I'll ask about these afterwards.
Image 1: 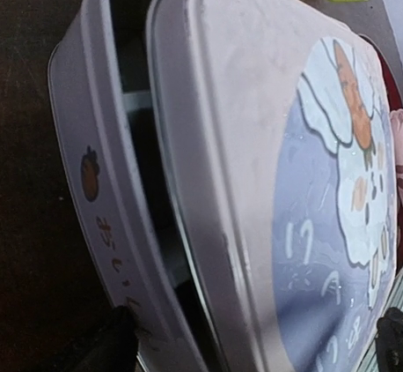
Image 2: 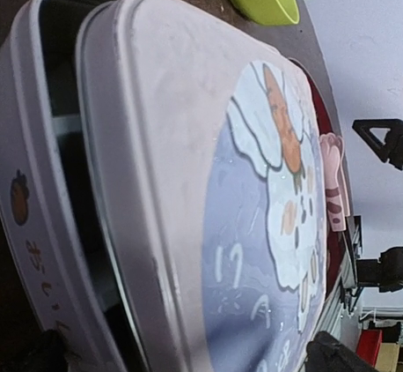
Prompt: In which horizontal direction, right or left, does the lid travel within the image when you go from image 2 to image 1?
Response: Right

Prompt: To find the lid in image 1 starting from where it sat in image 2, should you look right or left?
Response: Right

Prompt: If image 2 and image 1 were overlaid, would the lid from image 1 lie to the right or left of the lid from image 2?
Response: Right

